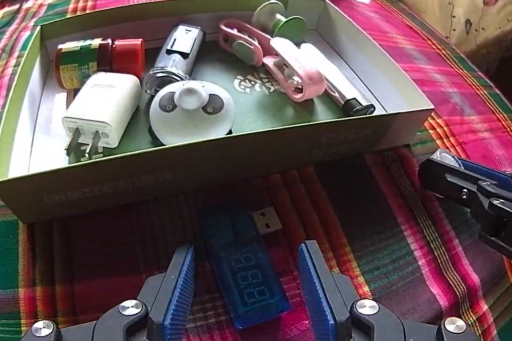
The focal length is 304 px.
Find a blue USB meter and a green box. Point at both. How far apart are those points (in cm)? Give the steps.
Blue USB meter: pixel (246, 269), depth ≈ 11.5 cm
Green box: pixel (196, 180), depth ≈ 13.8 cm
Offset across the image ≈ 4.1 cm
Depth offset = 13.8 − 11.5 = 2.3 cm
Distance = √(offset across the image² + depth offset²) = √(4.1² + 2.3²) = 4.7 cm
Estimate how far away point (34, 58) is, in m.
0.155
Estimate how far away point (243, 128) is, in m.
0.172
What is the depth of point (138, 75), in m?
0.168
